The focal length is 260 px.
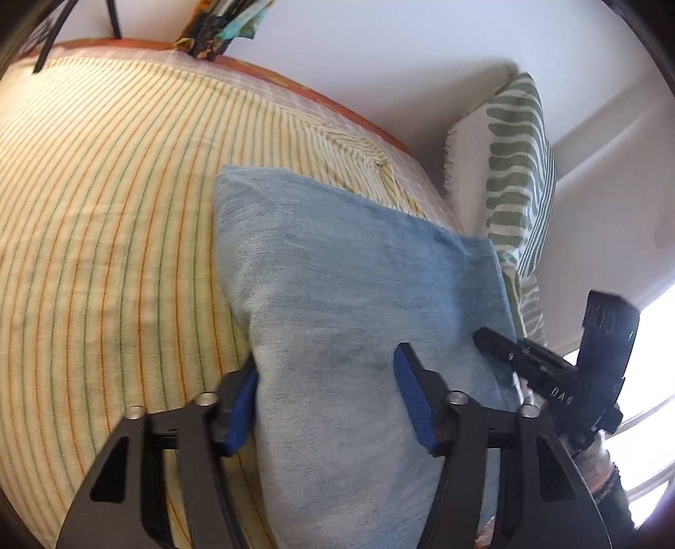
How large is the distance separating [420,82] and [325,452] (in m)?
0.63

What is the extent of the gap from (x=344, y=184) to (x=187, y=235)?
170 millimetres

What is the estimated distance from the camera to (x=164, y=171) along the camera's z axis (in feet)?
0.42

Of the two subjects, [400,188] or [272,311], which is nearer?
[272,311]

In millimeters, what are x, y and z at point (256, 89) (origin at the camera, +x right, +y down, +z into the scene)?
(-101, -246, 257)

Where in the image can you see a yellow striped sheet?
(106, 211)

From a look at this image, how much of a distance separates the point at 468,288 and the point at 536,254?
2.805 ft

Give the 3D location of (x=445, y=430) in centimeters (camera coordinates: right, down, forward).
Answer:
(3.4, 4.5, 6.3)

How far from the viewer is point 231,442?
0.198ft

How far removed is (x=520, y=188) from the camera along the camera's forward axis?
0.42 meters

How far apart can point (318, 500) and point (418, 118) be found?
687mm

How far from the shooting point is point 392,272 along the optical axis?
0.15 m

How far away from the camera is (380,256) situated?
15.1cm

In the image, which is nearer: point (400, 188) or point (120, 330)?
point (120, 330)

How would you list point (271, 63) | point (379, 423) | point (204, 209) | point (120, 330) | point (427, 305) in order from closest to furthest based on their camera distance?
point (120, 330), point (379, 423), point (204, 209), point (427, 305), point (271, 63)

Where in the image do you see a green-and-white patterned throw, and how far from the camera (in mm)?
[515, 169], 425 mm

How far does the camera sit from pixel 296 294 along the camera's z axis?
10.9 cm

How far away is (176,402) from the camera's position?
8.4 cm

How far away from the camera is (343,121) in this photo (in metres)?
0.37
